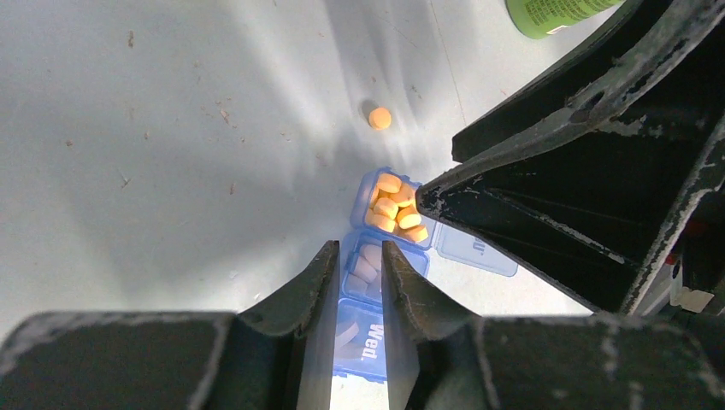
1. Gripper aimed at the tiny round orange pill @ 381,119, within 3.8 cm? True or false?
true
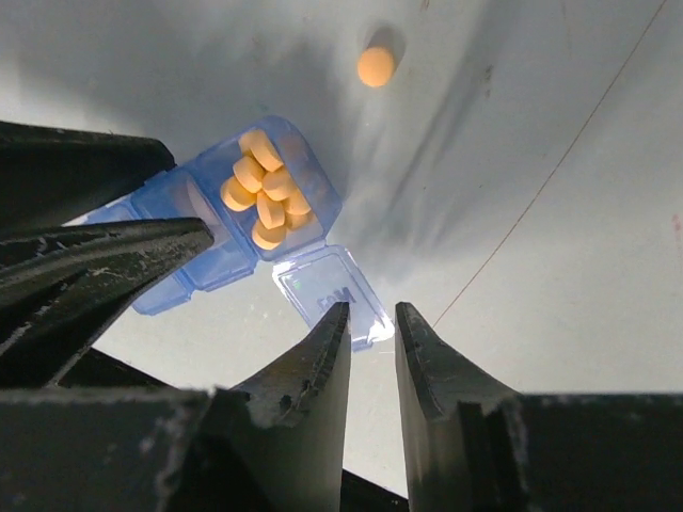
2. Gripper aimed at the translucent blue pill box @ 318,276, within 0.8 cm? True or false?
false
